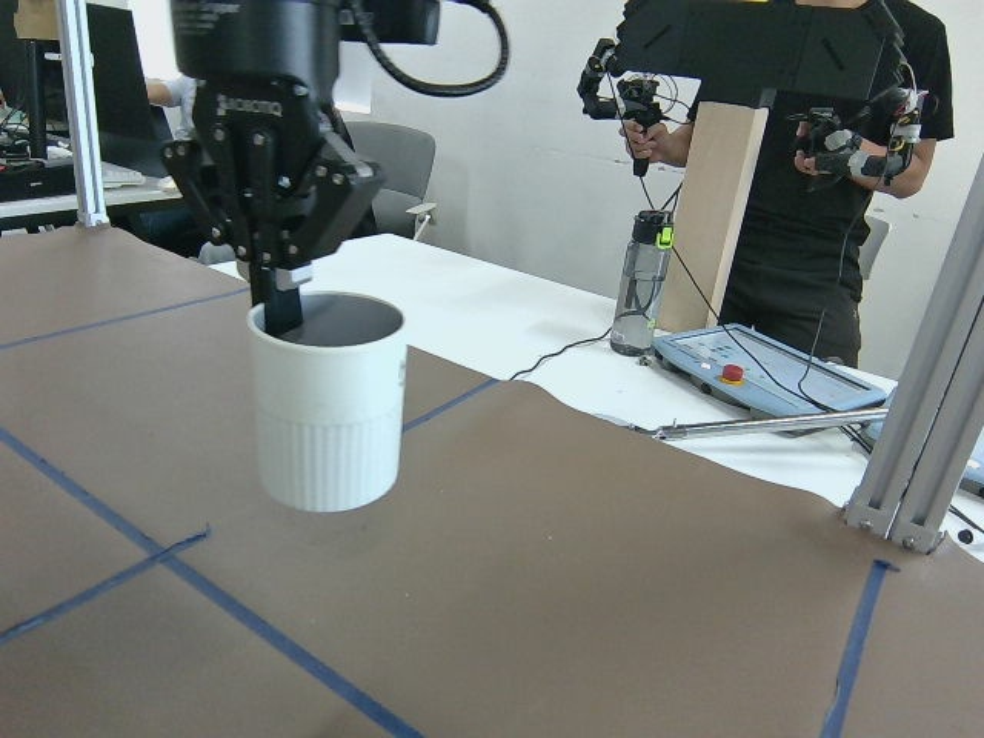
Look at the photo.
Prompt: open gripper how much for the cup seen at column 329, row 380?
1) 114 mm
2) 75 mm
3) 50 mm
4) 33 mm
Response: 2

Prompt: For this image, determine the depth of the cup seen at column 329, row 380.
1) 246 mm
2) 345 mm
Response: 2

Prompt: How long is the cup seen at column 329, row 380, as best you can tell?
1) 73 mm
2) 185 mm
3) 117 mm
Response: 3

